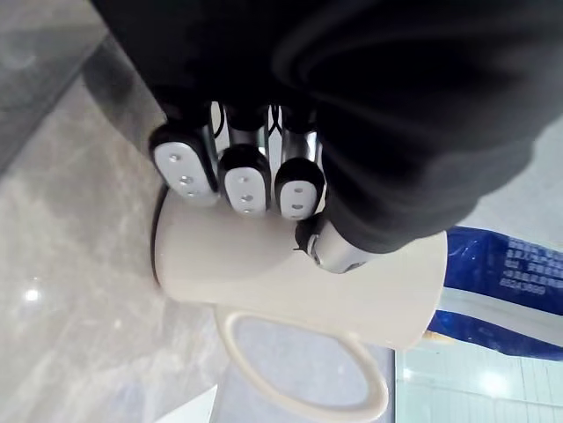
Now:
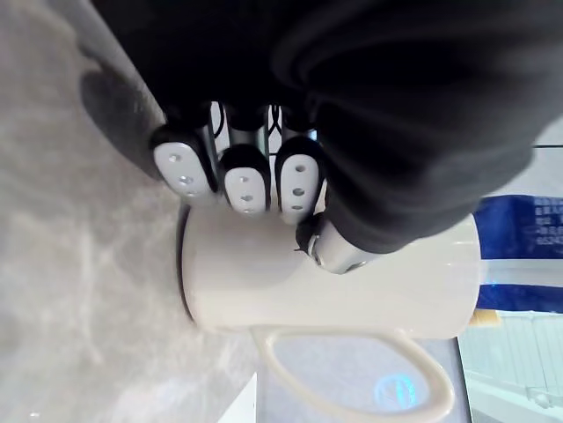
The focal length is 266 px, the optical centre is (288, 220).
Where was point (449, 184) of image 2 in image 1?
on the gripper
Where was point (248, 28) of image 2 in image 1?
on the gripper
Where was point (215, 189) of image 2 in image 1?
on the gripper
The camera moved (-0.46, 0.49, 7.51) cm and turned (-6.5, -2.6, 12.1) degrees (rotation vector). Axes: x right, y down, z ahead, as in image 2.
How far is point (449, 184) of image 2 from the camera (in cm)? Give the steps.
Match in image 1: it moves with the camera, so can't triangulate
Estimated depth ≈ 5.8 cm
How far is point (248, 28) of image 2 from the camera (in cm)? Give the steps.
Match in image 1: it moves with the camera, so can't triangulate
Estimated depth ≈ 5.7 cm
